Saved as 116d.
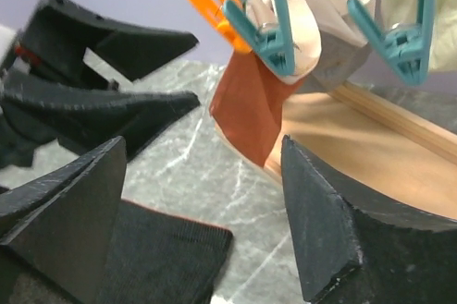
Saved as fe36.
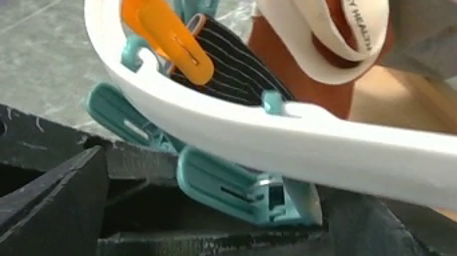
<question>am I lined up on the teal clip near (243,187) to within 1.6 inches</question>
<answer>yes</answer>
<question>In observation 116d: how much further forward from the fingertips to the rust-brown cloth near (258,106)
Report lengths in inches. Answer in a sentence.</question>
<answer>Looking down the gripper's axis, the fingertips are behind the rust-brown cloth near (258,106) by 8.4 inches.</answer>
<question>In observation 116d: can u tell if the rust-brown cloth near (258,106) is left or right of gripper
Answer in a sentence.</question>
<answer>To reach the rust-brown cloth near (258,106), the hand has to go right.</answer>
